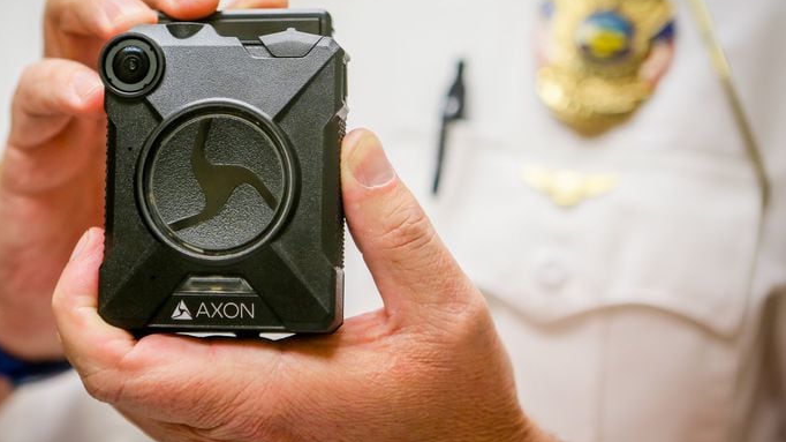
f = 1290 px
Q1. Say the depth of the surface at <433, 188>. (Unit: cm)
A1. The camera is 47.6 cm from the surface at <433, 188>.

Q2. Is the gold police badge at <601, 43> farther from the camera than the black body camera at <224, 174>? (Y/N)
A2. Y

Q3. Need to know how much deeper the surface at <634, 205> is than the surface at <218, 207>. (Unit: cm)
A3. The gap is 11.9 cm.

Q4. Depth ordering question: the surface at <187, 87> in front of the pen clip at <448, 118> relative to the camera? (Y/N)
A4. Y

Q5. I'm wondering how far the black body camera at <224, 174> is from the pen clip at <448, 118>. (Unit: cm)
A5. Close to 15.1 cm.

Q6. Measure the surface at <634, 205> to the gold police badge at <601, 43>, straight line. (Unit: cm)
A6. Best guess: 6.1 cm.

